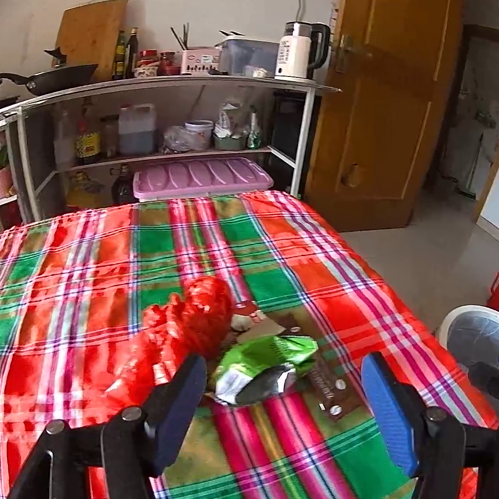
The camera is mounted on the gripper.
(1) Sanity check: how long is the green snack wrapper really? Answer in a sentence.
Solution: The maximum extent of the green snack wrapper is roughly 2.4 inches.
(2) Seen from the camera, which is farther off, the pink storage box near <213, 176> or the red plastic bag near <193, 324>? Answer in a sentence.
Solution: Between the pink storage box near <213, 176> and the red plastic bag near <193, 324>, the greater distance from the camera belongs to the pink storage box.
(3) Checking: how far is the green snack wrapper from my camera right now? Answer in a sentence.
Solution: From the lens, the green snack wrapper is about 6.0 inches away.
